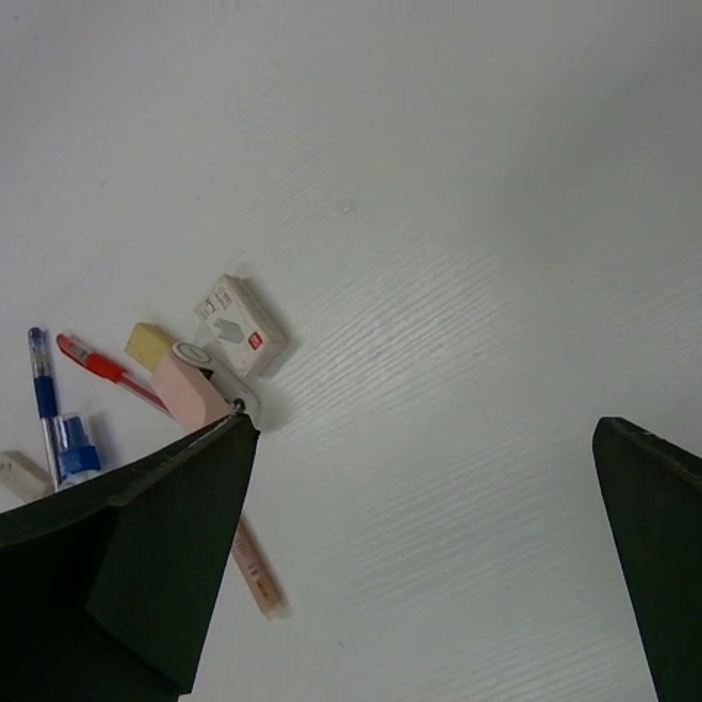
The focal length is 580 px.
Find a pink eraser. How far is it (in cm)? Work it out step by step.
Position in the image: (193, 401)
Edges: (168, 407), (204, 377)
Size in the image = √((204 − 168)² + (407 − 377)²) = 47 px
Actual size ≈ 2.6 cm
Depth = focal length × actual size / size in the image = 580 × 2.6 / 47 = 32.1 cm
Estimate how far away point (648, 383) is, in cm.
25.5
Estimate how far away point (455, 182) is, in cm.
29.5
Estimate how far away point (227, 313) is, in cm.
32.9
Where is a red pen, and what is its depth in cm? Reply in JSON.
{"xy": [72, 347], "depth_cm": 39.0}
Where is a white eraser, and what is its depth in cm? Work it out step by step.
Position in the image: (252, 340)
Edges: (211, 289), (268, 364)
Size in the image = √((268 − 211)² + (364 − 289)²) = 94 px
Actual size ≈ 5.6 cm
Depth = focal length × actual size / size in the image = 580 × 5.6 / 94 = 34.6 cm
